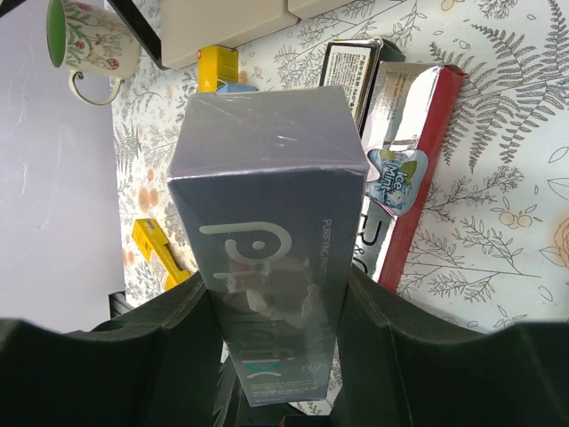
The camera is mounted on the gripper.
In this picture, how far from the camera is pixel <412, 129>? 23.8 cm
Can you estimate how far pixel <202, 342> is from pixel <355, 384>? 4.5 cm
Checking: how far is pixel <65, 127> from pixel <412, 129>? 68.2 cm
